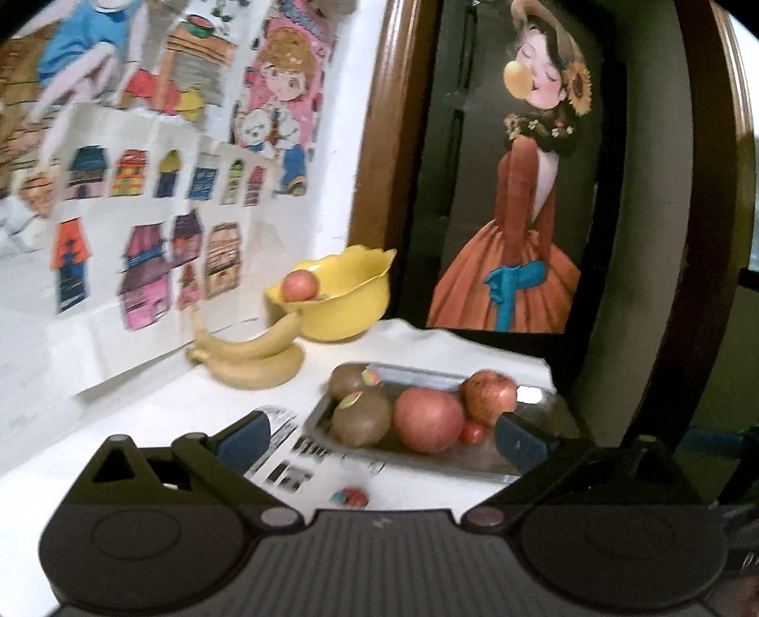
In camera-relative terms, what left/right, up/down and forward/back movement carries the yellow bowl @ (356, 303) to the position of the large apple @ (488, 393)? In cm, please. Count right and up and forward as positive.

[+15.7, -11.0, -14.3]

When the yellow bowl @ (356, 303) is moved to the metal tray @ (539, 406), does it go right or left in the photo?

right

Quick check: is the small brown-green round fruit @ (362, 418) less than 4 centimetres wide? Answer yes or no.

No.

